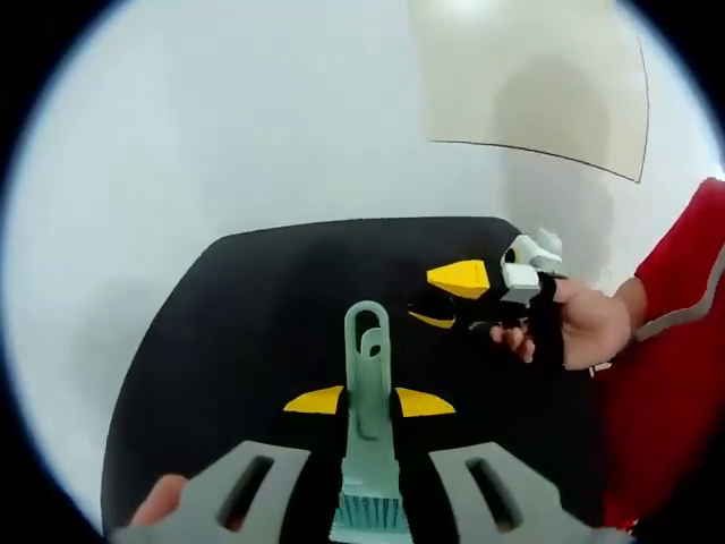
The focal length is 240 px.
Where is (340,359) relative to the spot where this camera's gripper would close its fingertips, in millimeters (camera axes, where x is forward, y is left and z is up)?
(120, 30, -35)

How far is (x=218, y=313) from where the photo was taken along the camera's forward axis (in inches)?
12.50

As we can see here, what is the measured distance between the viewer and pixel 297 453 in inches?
2.20

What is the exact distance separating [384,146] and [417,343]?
1.053ft

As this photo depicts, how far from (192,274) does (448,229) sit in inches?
20.86

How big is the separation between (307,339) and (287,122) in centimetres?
36.3

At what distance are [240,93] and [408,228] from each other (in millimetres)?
416

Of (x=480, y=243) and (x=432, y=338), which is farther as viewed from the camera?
(x=480, y=243)

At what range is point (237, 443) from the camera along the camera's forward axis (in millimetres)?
174

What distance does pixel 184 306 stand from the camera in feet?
1.12

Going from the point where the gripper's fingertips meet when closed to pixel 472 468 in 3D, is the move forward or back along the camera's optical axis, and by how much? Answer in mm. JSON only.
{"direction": "back", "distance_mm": 74}

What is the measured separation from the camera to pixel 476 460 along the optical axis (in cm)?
5.1

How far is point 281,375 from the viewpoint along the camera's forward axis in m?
0.23

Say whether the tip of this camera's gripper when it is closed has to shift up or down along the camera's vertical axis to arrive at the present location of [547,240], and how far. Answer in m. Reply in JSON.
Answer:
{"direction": "up", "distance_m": 0.094}

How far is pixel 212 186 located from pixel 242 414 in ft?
1.57

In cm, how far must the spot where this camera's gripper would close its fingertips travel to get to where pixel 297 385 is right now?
13.8

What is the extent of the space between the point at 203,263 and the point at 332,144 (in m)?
0.37

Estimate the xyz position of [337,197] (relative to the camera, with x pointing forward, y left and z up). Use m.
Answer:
(0.441, 0.065, 0.158)

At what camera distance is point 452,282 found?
0.561 ft

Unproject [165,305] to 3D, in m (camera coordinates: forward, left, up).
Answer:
(0.351, 0.415, -0.052)

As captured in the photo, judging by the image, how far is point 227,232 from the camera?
0.52 m

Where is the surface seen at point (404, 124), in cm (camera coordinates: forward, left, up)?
(33.4, -5.7, 25.8)

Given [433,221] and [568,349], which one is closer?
[568,349]

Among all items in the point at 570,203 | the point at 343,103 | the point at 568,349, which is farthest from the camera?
the point at 570,203

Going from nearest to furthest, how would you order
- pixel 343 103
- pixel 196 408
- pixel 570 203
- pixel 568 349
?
pixel 568 349 → pixel 196 408 → pixel 343 103 → pixel 570 203

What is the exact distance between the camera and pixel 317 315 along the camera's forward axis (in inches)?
11.56
